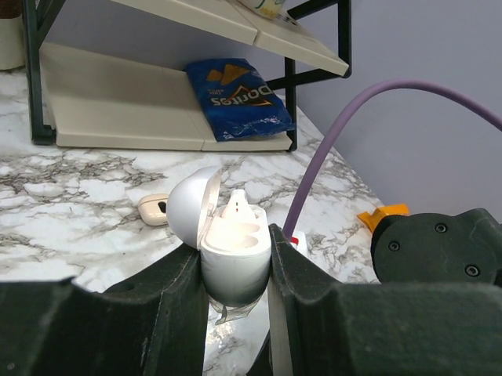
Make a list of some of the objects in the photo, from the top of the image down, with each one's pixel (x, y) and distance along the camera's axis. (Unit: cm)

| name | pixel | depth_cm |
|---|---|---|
| blue Doritos bag | [236, 102] | 64.4 |
| beige computer mouse | [151, 208] | 40.2 |

